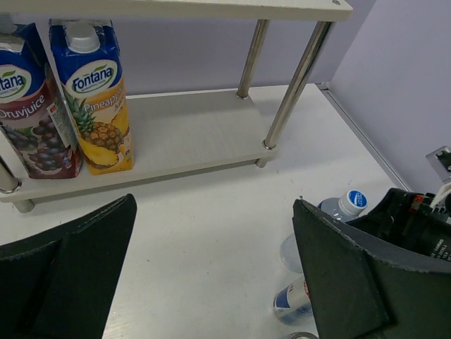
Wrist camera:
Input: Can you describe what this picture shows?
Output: An open gripper faces a white surface and a shelf holding two Fontana juice cartons, with bottles and a dark object partly visible on the right.
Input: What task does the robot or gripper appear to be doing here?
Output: It seems to be picking up or placing items at a small shelf.
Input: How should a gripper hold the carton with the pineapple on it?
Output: Gently by its sides, kept upright.
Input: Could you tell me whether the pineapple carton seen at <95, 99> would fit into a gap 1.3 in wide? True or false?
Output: False.
